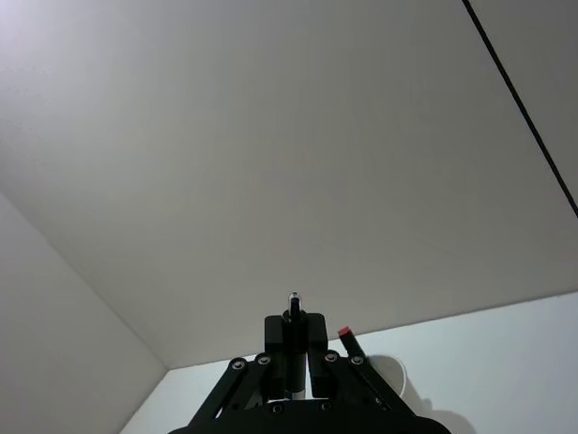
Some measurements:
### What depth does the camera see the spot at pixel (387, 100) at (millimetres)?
382

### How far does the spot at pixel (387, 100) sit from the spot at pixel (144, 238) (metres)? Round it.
0.48

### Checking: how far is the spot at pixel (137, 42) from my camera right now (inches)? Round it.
18

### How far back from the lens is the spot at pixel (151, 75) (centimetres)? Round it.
47

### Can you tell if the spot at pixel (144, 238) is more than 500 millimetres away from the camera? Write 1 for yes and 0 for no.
1

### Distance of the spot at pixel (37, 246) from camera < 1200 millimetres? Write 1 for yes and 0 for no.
1

